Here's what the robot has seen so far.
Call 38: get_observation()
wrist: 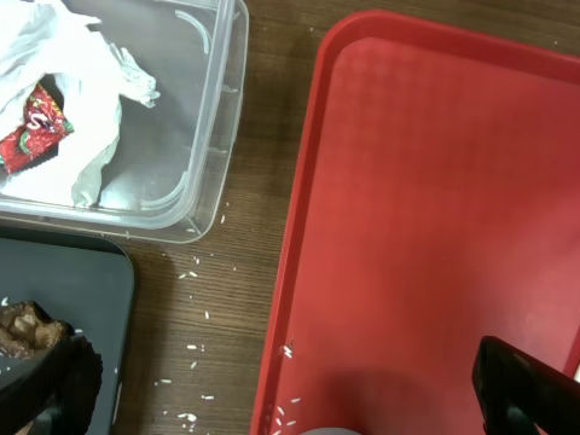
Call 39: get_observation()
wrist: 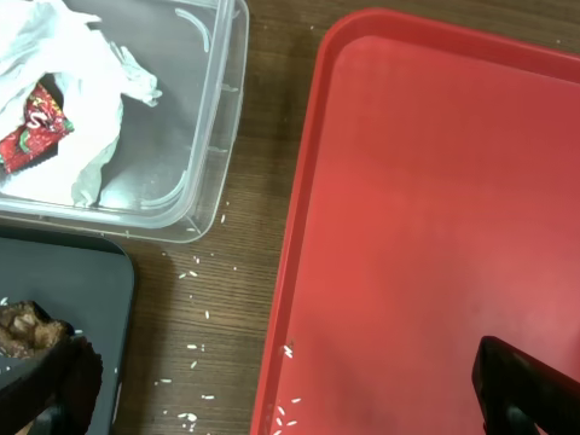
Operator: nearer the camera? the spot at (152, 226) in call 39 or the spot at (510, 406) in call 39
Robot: the spot at (510, 406) in call 39
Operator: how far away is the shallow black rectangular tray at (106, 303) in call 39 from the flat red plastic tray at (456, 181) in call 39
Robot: 26.6 centimeters
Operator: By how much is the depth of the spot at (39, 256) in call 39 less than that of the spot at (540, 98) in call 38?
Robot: 5.8 centimeters
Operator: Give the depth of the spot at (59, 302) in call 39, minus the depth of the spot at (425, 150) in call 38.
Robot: -4.3 centimeters
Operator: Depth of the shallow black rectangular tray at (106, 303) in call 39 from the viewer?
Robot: 26.0 centimeters
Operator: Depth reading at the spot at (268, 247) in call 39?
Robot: 28.0 centimeters
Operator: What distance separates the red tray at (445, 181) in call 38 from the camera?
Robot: 29.9 centimeters
